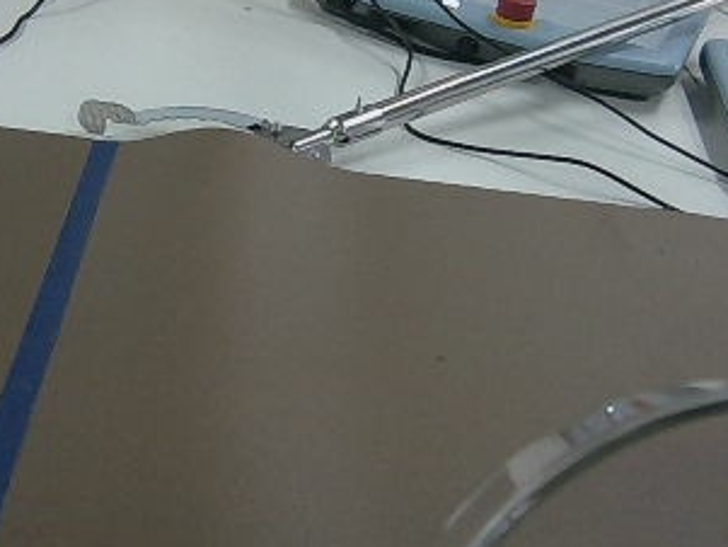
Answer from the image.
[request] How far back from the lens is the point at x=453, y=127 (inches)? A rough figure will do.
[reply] ~29 inches
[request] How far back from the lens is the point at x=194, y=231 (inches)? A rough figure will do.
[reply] ~15 inches
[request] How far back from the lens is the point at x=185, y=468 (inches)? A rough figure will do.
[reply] ~11 inches
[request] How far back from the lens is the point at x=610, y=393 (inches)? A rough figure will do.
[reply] ~14 inches
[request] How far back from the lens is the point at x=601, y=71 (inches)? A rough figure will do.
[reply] ~32 inches
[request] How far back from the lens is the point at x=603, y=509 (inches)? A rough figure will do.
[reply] ~10 inches
